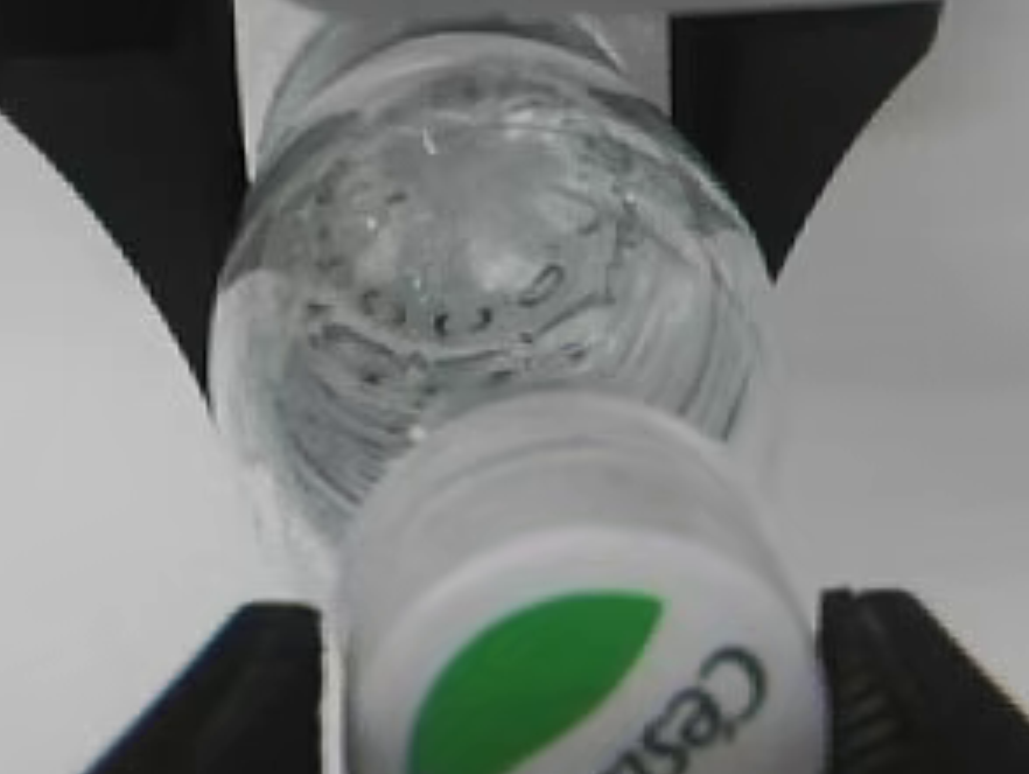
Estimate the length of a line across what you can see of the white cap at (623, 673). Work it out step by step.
Physical size ≈ 2.9 cm
Edges: (348, 686), (816, 664)
Size in the image = √((816 - 348)² + (686 - 664)²) = 469 px
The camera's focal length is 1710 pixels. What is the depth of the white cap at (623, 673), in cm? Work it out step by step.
Depth = focal length · physical size / size in the image = 1710 · 2.9 / 469 = 10.6 cm
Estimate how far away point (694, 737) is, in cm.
10.6
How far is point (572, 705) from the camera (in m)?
0.10
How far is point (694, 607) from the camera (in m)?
0.10
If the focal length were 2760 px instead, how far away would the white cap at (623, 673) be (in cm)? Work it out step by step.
Depth = focal length · physical size / size in the image = 2760 · 2.9 / 469 = 17.1 cm
